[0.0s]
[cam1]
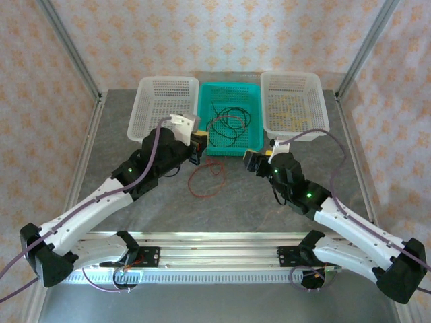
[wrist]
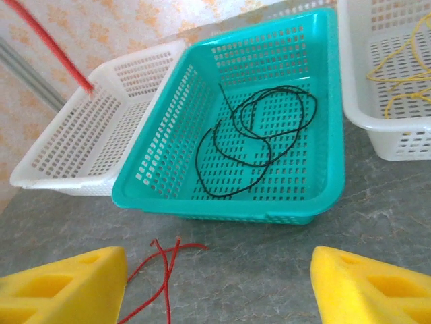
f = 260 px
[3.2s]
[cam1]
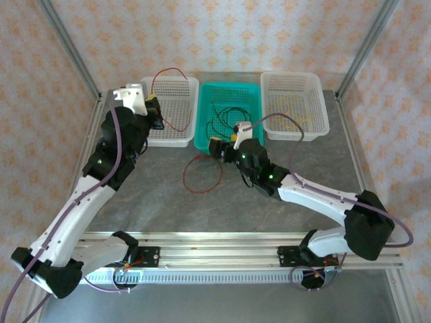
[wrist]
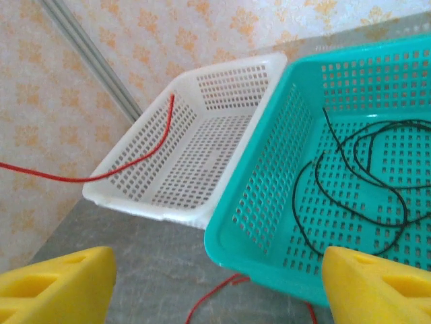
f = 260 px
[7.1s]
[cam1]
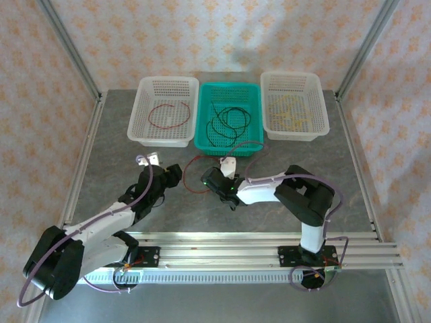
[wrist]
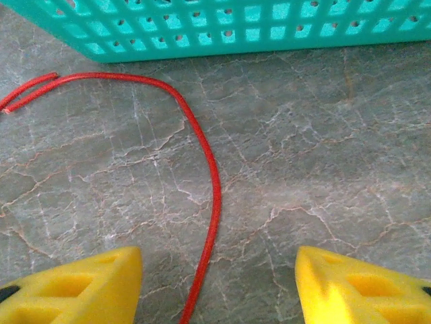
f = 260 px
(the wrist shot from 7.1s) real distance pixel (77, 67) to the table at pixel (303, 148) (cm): 13.1
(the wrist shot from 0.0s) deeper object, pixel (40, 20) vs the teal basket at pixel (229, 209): pixel (40, 20)
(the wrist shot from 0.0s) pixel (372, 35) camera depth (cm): 45.9
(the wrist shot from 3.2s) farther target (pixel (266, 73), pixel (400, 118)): pixel (266, 73)
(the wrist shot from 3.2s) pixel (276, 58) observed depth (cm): 46.0
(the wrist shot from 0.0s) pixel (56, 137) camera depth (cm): 52.2
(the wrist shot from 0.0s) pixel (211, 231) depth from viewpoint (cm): 35.9
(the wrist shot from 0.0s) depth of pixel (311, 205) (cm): 21.5
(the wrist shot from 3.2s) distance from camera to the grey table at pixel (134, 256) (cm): 41.7
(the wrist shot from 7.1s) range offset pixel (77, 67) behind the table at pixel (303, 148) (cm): 3.4
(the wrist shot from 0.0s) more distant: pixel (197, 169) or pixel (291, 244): pixel (197, 169)
